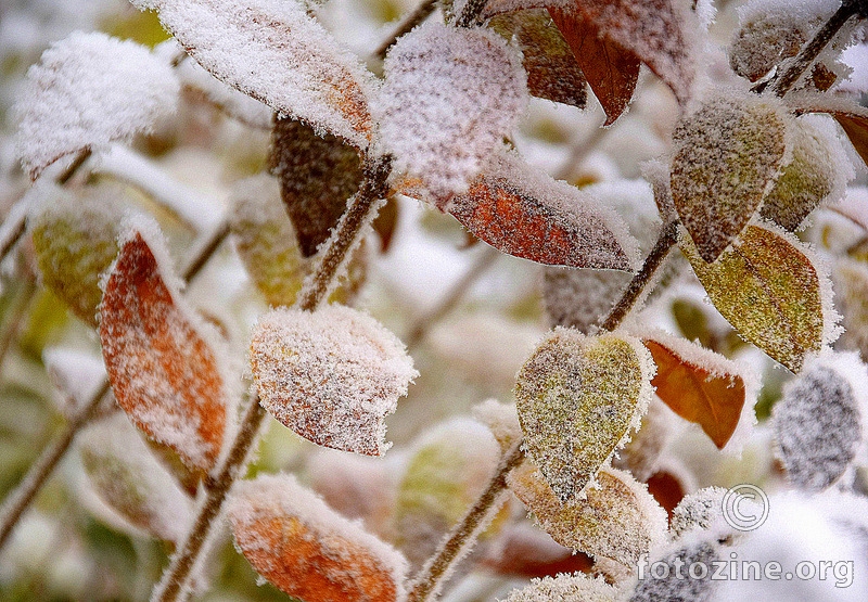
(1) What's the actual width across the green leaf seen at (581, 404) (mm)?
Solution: 26 millimetres
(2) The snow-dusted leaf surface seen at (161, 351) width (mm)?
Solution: 21 millimetres
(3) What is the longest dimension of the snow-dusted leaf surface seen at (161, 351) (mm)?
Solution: 46 millimetres
